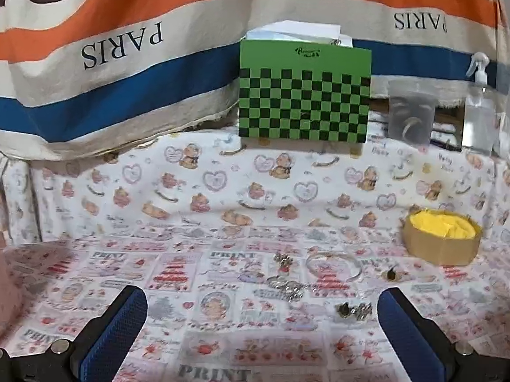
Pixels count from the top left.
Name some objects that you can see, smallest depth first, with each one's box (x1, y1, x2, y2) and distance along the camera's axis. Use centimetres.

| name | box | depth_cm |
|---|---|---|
| silver earring | [336, 302, 372, 321] | 23.7 |
| silver earring | [274, 252, 293, 273] | 32.2 |
| green checkered folder | [239, 40, 371, 143] | 32.5 |
| white paper | [246, 20, 352, 47] | 32.8 |
| yellow cloth | [409, 210, 477, 239] | 36.6 |
| clear plastic cup | [388, 81, 439, 145] | 37.2 |
| clear spray bottle | [462, 52, 498, 155] | 39.7 |

